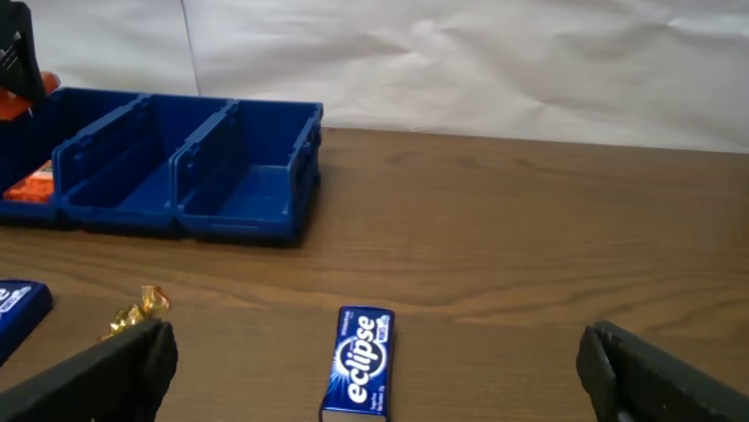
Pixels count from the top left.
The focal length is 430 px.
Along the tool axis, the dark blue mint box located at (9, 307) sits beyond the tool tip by 135 mm.
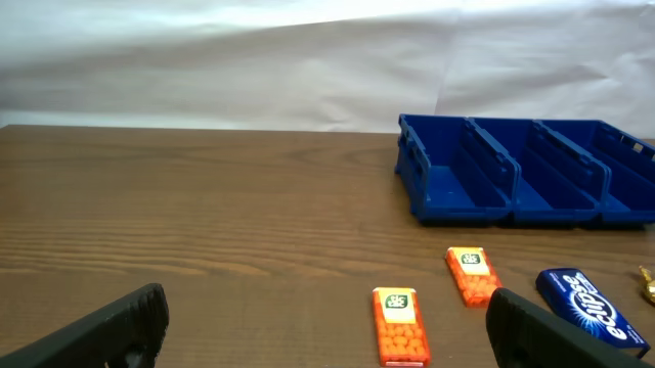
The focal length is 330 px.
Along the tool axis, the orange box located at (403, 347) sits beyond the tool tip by 103 mm.
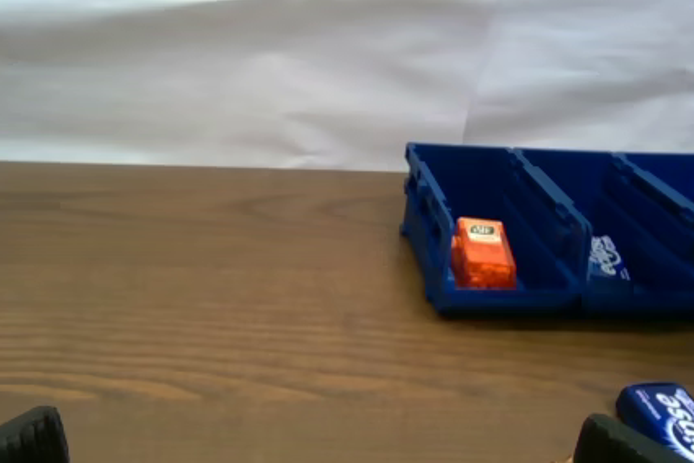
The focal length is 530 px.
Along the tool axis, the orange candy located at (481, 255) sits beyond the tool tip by 286 mm.
